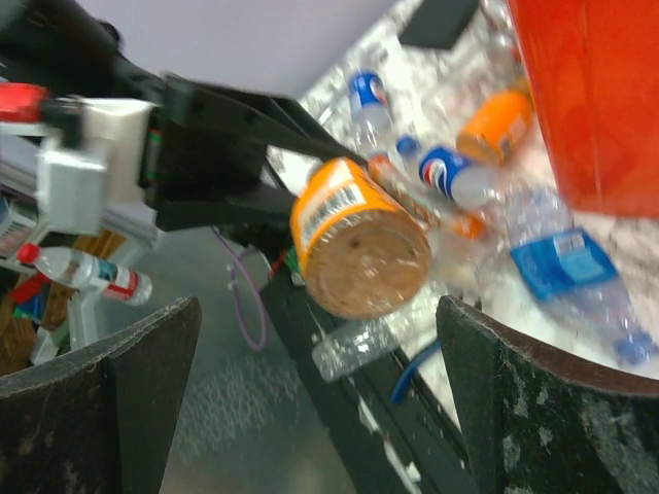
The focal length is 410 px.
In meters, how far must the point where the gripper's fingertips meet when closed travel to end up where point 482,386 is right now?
0.066

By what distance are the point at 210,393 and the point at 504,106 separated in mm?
579

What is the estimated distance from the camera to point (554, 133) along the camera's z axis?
0.327 m

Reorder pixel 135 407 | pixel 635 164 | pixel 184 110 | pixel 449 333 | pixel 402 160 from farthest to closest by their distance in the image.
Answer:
pixel 402 160 → pixel 635 164 → pixel 184 110 → pixel 449 333 → pixel 135 407

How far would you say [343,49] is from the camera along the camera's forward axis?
31.69 inches

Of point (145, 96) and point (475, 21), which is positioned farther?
point (475, 21)

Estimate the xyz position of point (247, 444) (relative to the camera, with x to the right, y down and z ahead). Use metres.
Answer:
(-0.119, 0.270, 0.558)

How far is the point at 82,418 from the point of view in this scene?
0.079m

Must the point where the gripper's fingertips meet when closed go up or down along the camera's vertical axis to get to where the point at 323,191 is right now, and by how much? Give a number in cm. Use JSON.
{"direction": "up", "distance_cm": 4.9}

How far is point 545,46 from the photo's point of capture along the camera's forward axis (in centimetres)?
24.5

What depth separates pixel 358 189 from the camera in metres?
0.192

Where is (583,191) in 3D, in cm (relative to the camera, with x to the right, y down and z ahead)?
(25.0, -5.8, 39.9)

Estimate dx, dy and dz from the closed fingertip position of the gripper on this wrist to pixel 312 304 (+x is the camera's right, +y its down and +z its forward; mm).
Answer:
(-24, 59, 439)

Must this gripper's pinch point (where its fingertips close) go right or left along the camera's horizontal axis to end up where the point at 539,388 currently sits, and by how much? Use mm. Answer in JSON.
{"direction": "right", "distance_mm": 44}

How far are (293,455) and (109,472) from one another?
47.9cm

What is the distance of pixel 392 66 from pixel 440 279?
0.409m

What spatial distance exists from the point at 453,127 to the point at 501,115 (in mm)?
105

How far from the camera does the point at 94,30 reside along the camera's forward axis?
24.2cm

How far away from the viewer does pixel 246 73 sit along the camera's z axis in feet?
2.462

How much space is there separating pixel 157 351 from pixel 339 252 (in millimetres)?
92

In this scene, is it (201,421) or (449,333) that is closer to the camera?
(449,333)

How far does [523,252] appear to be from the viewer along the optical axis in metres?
0.420

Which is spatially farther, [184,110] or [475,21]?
[475,21]

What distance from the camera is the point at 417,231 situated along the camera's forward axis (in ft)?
0.602

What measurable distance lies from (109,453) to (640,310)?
46.0 centimetres

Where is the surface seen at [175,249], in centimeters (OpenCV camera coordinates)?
(-31.7, -0.1, 81.2)

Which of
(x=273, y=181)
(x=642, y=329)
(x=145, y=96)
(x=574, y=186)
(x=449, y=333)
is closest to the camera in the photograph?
(x=449, y=333)
